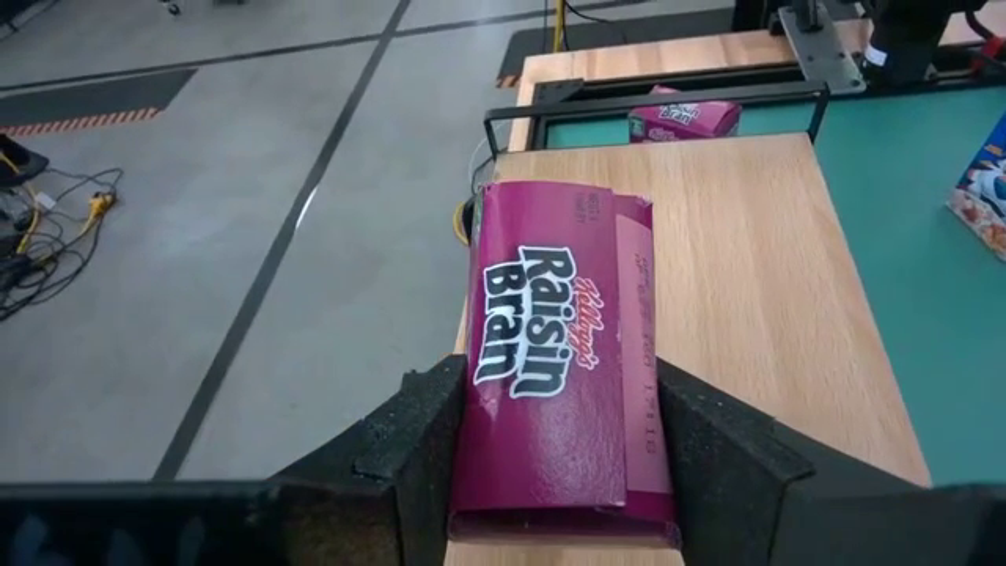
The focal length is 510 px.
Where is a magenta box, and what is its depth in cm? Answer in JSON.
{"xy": [560, 461], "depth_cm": 7.7}
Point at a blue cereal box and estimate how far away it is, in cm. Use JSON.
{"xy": [976, 203], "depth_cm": 40.3}
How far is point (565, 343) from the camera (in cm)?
8.5
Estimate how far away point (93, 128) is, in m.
2.991
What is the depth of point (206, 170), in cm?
244.3
